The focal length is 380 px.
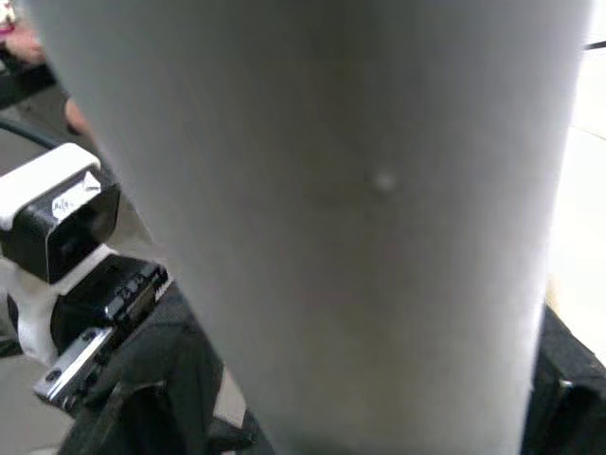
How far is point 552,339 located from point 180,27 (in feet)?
0.23

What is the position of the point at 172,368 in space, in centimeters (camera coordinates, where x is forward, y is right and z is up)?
(6.3, -2.1, -2.3)

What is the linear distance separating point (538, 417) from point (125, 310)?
0.17 meters

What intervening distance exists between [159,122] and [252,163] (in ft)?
0.04

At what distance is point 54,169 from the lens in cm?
15.0

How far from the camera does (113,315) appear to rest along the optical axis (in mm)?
172

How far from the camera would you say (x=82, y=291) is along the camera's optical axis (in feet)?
0.57

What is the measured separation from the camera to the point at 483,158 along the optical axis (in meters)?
0.04

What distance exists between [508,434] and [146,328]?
0.06m

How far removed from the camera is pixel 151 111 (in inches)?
1.61

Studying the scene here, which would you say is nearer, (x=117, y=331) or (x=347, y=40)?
(x=347, y=40)

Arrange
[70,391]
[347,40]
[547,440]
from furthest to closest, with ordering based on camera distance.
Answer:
[70,391], [547,440], [347,40]

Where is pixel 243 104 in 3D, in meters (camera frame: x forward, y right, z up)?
(0.038, -0.006, 0.012)

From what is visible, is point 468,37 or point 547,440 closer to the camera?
point 468,37

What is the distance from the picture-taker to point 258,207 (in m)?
0.04

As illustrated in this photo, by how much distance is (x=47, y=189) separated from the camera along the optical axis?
14.4cm

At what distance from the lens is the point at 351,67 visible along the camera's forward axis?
0.117ft

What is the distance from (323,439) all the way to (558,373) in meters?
0.04

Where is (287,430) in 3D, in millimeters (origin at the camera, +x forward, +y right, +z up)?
(62, -3, -33)

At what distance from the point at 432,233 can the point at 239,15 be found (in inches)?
1.16

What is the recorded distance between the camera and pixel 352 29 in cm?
3.4

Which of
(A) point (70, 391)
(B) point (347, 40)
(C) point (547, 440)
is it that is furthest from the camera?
(A) point (70, 391)
